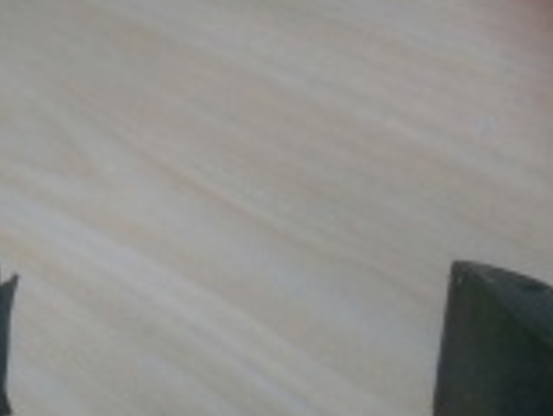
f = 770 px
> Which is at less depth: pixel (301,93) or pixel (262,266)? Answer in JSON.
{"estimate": "pixel (262,266)"}
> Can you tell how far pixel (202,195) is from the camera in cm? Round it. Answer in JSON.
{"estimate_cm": 17}
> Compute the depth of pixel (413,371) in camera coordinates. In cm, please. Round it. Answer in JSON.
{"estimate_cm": 14}
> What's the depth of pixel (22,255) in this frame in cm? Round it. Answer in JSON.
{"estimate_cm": 16}
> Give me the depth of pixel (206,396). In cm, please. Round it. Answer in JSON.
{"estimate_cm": 14}
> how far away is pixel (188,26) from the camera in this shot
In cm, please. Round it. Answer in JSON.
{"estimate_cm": 21}
